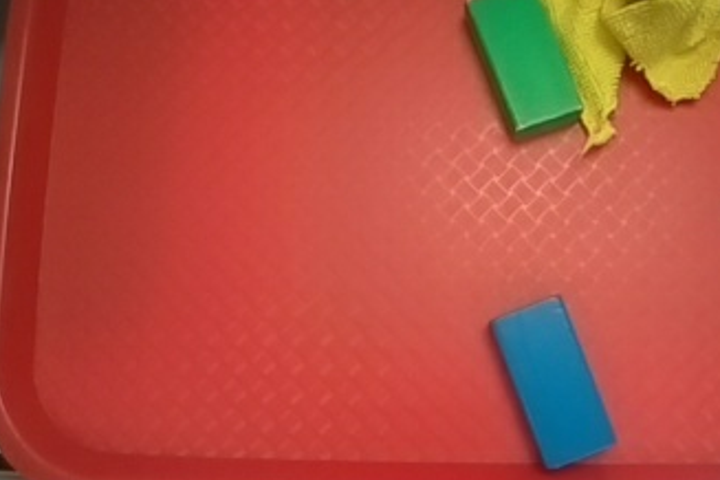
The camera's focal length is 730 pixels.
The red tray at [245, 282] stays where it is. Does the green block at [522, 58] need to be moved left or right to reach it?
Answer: Left
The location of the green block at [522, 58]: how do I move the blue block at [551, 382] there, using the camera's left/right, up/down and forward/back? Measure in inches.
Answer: Left by 0.4 in; up by 4.9 in; forward by 0.6 in
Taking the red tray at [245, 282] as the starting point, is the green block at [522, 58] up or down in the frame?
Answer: Up
